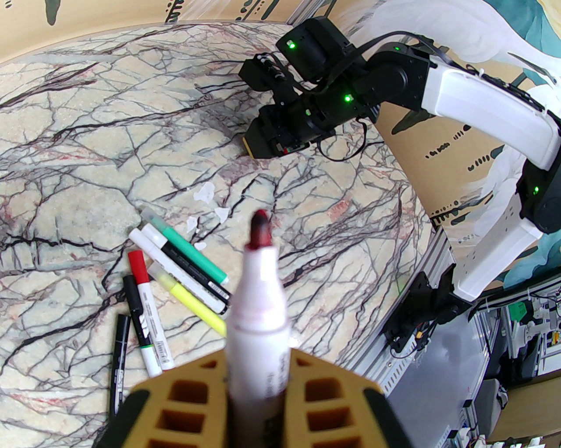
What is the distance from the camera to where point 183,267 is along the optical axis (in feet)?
1.070

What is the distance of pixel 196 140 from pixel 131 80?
6.02 inches

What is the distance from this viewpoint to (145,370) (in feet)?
0.891

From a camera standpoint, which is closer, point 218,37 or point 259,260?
point 259,260

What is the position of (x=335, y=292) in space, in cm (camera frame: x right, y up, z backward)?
(12.3, -12.0, -42.9)

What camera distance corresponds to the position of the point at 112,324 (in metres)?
0.275

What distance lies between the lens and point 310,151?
516 mm

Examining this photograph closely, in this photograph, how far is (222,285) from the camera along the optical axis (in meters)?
0.353

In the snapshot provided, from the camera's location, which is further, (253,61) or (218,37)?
(218,37)

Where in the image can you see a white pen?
(258, 302)

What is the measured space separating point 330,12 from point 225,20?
0.314m

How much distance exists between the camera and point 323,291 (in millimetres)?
419

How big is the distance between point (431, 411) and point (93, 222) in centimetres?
74.6

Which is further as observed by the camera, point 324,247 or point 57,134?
point 324,247

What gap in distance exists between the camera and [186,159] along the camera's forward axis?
393mm

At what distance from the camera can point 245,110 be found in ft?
1.572

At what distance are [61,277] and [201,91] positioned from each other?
0.355 metres

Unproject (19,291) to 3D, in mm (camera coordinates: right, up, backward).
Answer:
(-263, -85, -230)
